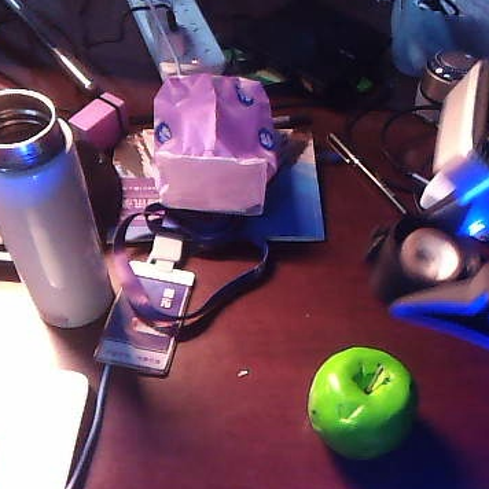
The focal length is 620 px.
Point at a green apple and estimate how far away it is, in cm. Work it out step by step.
Location: (361, 400)
Opposite edges: (361, 346), (361, 459)
Span in pixels = 459 − 346 = 113 px
Actual span ≈ 8.1 cm
Depth = focal length × actual span / span in pixels = 620 × 8.1 / 113 = 44.4 cm
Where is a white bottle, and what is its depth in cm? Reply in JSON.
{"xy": [36, 210], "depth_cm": 42.1}
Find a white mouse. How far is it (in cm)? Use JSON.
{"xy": [33, 440], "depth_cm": 46.3}
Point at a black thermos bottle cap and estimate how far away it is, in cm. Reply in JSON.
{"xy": [429, 252], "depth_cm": 39.2}
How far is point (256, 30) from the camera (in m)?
0.757
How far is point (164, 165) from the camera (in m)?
0.548
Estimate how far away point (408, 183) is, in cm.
67.1
